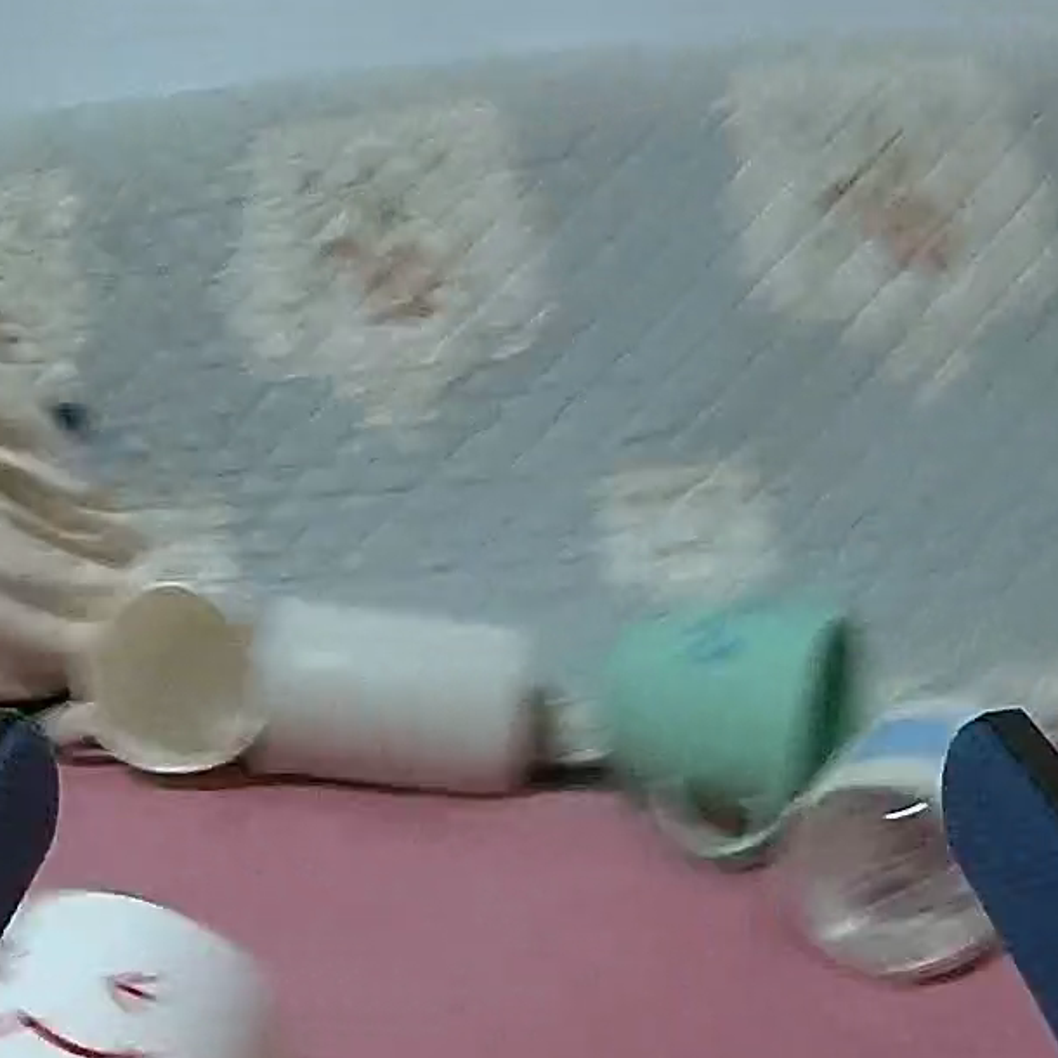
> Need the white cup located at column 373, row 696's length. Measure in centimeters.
11.5
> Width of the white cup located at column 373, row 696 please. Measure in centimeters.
7.2
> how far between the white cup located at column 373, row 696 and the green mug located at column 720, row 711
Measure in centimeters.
13.8
